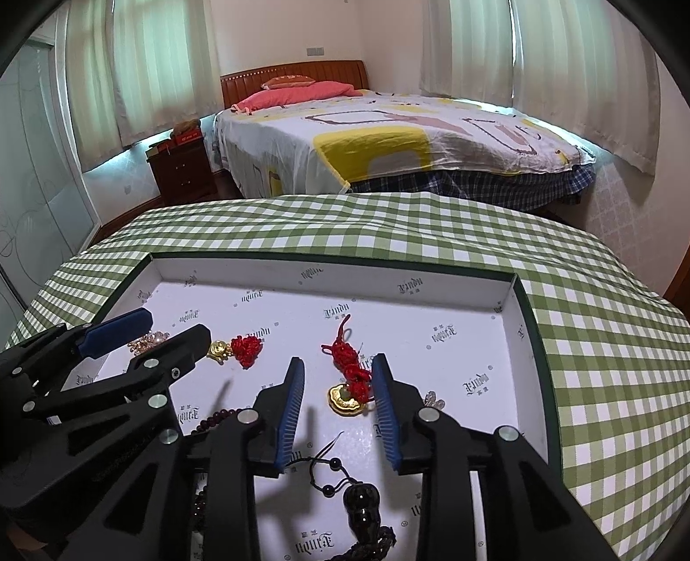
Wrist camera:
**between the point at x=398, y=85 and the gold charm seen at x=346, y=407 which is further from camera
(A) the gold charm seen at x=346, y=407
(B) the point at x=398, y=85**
(B) the point at x=398, y=85

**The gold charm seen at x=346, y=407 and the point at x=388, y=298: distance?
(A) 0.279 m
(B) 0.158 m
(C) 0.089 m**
(C) 0.089 m

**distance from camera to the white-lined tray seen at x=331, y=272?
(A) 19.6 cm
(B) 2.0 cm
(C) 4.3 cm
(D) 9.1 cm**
(A) 19.6 cm

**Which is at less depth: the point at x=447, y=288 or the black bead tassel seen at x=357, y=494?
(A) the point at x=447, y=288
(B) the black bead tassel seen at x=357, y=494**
(B) the black bead tassel seen at x=357, y=494

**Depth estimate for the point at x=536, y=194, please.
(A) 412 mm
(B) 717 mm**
(B) 717 mm

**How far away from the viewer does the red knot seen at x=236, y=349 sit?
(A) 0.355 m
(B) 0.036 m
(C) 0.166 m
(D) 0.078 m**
(C) 0.166 m

